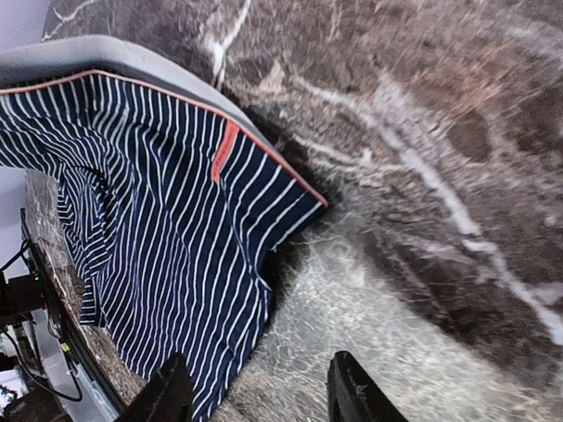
Question: Where is the cloth at [175, 204] vertically relative to where my hand is pointing, in the wrist camera image?
Answer: up: 2.2 cm

Question: In which lateral direction, left or right, does the cloth at [175, 204] sit relative to the gripper?
Answer: left

Question: Camera distance of the cloth at [175, 204]?
Answer: 17.2 cm

